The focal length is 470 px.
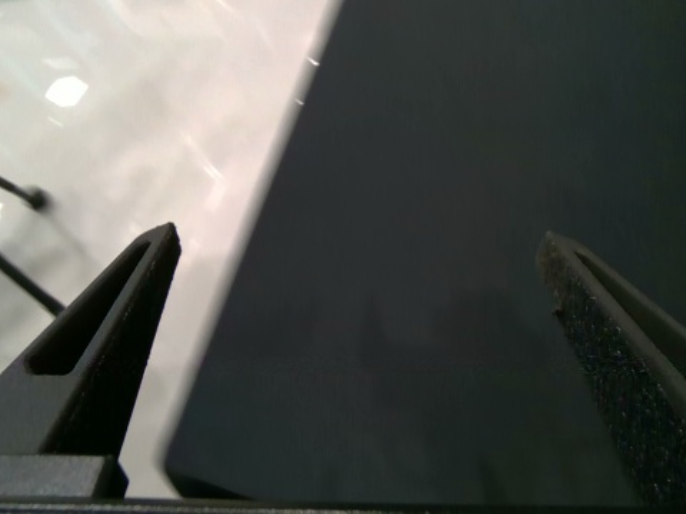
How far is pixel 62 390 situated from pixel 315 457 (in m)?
0.301

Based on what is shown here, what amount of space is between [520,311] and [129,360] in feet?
1.082

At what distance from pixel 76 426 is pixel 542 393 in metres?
0.326

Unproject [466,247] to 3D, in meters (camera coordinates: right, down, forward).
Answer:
(0.106, -0.008, 0.404)

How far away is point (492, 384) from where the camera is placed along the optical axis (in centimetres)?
34.1

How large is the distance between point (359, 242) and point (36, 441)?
0.376 metres

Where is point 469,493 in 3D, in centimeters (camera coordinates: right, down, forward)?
(8.3, 15.6, 30.8)

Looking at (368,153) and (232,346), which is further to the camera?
(368,153)

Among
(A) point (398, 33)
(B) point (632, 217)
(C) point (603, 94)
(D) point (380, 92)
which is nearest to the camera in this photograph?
(B) point (632, 217)

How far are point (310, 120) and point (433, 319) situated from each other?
28.3 cm

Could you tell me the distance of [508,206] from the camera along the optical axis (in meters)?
0.417

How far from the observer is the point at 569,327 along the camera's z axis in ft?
0.366

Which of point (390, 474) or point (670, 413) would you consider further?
point (390, 474)

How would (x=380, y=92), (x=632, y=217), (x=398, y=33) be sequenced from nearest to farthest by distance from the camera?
(x=632, y=217)
(x=380, y=92)
(x=398, y=33)

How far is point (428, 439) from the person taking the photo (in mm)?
332

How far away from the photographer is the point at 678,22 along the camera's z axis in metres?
0.487

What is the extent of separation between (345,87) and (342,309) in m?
0.288

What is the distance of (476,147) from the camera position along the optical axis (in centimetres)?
45.9

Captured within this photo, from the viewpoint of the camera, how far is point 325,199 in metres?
0.467

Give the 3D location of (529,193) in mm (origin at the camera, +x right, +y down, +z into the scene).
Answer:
(165, -57, 419)

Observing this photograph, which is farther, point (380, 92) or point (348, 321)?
point (380, 92)

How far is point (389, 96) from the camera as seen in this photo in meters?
0.525

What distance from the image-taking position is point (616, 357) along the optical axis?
92mm
